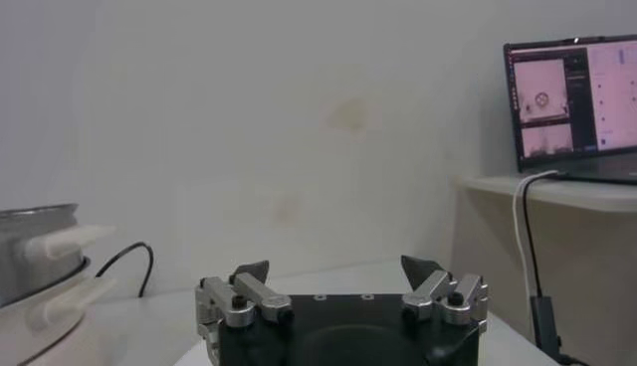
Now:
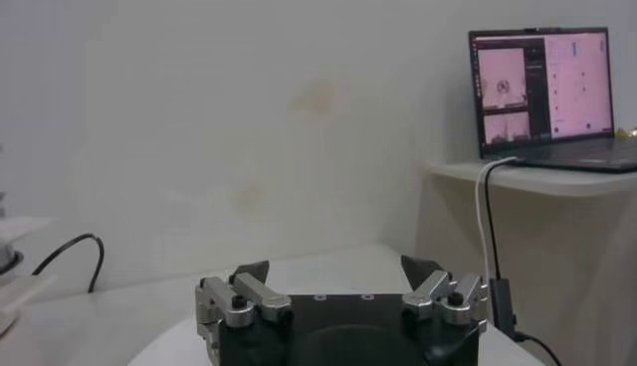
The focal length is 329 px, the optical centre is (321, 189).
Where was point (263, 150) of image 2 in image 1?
[299, 165]
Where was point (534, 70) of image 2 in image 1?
[577, 80]
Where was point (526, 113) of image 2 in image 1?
[567, 126]
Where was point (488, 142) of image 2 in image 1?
[526, 156]
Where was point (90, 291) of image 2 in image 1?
[140, 296]
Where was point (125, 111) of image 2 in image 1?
[175, 130]
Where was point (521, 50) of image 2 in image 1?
[560, 61]
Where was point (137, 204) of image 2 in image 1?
[183, 215]
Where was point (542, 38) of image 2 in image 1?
[585, 47]
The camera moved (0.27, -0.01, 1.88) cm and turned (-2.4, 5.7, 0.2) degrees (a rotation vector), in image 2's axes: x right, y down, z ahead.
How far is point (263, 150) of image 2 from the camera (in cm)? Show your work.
Same point in image 1: (299, 165)
Lens distortion: small
With the camera's turn undone = (299, 165) rotated by (2.4, -5.7, -0.2) degrees = (266, 151)
Parallax in x = 266 - 263 = 3 px, too small to triangulate
Depth ≈ 66.8 cm
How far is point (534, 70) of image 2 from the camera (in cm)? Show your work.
Same point in image 1: (577, 80)
Lens distortion: small
With the camera's turn undone = (577, 80) rotated by (2.4, -5.7, -0.2) degrees = (531, 72)
Parallax in x = 531 - 534 = -3 px, too small to triangulate
Depth ≈ 72.9 cm
